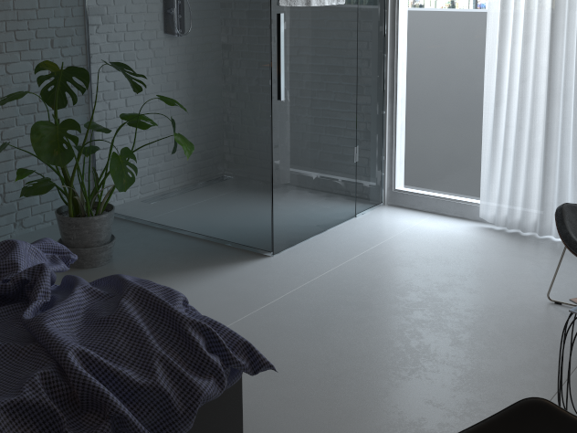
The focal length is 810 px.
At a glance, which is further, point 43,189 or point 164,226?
point 164,226

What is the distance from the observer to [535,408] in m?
2.01

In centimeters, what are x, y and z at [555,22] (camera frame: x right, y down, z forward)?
(141, -102, 423)

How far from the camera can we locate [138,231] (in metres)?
4.71

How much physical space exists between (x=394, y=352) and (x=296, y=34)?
1752mm

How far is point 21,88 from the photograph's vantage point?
176 inches

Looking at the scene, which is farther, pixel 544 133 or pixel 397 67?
pixel 397 67

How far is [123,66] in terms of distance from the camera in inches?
155

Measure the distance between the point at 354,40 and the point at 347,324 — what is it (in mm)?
1851

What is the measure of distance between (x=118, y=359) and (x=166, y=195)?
108 inches

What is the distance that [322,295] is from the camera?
3.81 metres

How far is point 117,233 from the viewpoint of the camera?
468 centimetres

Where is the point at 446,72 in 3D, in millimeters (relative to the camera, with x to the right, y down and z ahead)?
(952, -863, 4820)

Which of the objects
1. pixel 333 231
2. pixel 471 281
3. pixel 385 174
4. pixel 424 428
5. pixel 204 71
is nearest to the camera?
pixel 424 428

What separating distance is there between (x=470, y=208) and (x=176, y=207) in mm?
1751

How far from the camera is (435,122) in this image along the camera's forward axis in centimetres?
495

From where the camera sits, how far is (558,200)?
4483 millimetres

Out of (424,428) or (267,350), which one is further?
(267,350)

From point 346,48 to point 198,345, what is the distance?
284cm

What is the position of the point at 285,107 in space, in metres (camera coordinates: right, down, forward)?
(-0.02, -0.57, 4.17)

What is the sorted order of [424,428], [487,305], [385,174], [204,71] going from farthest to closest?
[385,174]
[204,71]
[487,305]
[424,428]

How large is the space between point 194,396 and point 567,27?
10.2 ft

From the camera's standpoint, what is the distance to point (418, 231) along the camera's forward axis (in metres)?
4.71
